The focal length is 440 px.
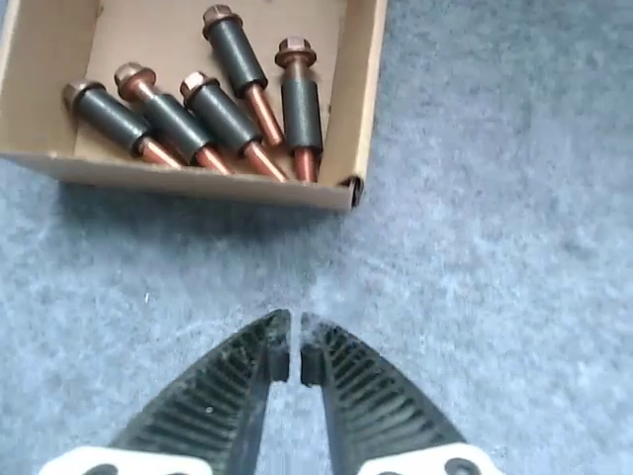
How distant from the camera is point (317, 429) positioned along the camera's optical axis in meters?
0.204

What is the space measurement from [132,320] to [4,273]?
6.8 cm

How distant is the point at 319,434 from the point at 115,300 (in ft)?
0.379

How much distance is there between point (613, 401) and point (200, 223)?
21.0 centimetres

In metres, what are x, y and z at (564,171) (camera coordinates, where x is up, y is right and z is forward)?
(0.032, 0.115, 0.219)

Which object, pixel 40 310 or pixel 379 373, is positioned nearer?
pixel 379 373

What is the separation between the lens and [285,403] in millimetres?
206

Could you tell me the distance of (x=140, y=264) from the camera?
217mm

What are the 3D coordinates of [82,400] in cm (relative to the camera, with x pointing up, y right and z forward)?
(-7.6, -11.5, 20.9)

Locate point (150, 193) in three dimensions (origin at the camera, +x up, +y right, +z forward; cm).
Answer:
(2.2, -8.8, 22.2)

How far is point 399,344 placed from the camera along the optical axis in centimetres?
20.9

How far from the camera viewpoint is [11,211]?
22.2cm

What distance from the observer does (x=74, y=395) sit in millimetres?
209

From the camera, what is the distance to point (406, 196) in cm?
21.9

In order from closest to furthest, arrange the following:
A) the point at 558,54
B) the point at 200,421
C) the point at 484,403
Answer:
the point at 200,421 < the point at 484,403 < the point at 558,54

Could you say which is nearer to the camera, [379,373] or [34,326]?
[379,373]

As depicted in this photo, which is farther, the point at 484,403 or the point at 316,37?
the point at 316,37

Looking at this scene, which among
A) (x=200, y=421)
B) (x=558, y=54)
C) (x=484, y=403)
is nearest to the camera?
(x=200, y=421)

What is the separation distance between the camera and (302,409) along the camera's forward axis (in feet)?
0.675

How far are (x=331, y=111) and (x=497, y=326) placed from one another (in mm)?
128

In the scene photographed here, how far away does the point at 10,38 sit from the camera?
0.597 feet

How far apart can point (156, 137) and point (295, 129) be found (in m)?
0.068

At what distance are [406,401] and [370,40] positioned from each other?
139 millimetres
